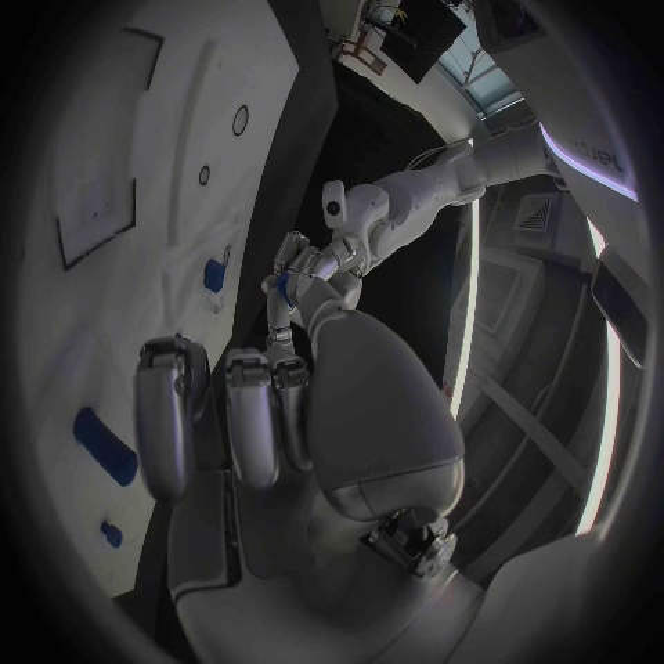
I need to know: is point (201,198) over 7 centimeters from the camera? yes
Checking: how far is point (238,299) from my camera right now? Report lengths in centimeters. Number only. 33.9
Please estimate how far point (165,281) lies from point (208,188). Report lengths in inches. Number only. 2.7
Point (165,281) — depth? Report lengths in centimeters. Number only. 11.0
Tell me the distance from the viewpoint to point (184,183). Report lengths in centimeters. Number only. 8.7
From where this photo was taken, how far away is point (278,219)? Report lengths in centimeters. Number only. 40.8
